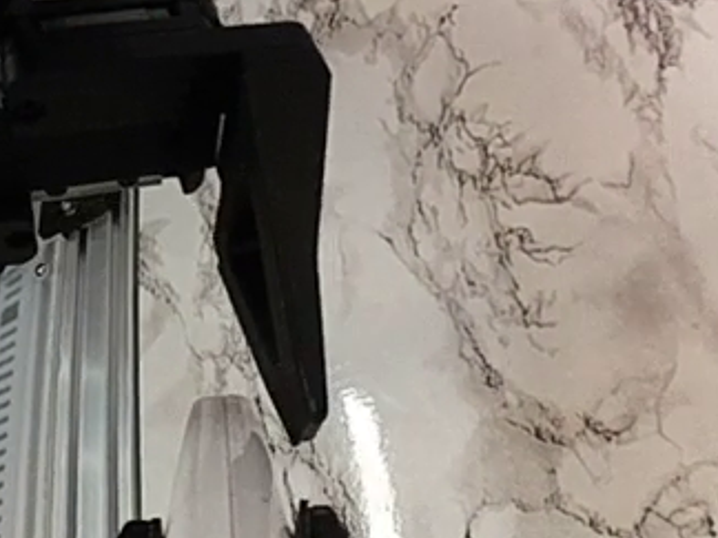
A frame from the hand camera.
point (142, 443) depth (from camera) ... 36 centimeters
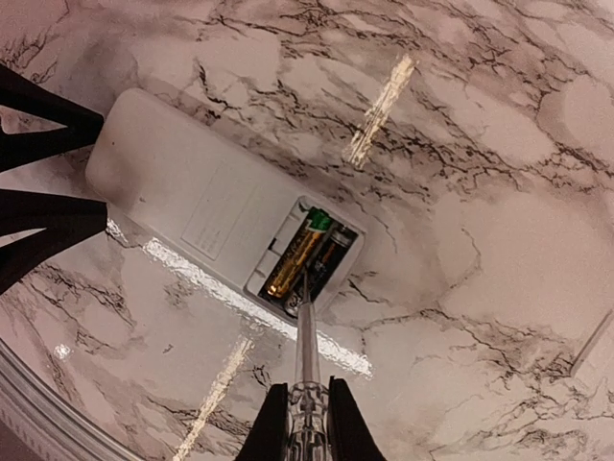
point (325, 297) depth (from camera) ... 14 centimeters
